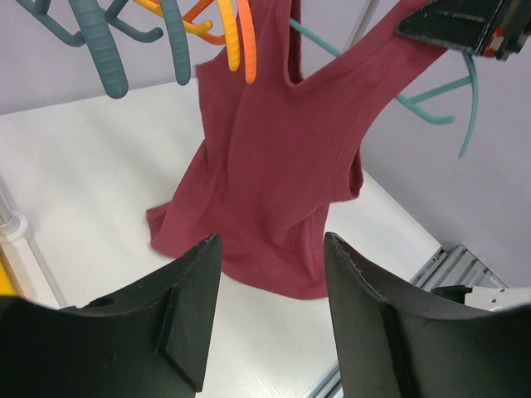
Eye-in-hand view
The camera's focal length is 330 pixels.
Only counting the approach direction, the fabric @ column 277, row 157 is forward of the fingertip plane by 257 mm.
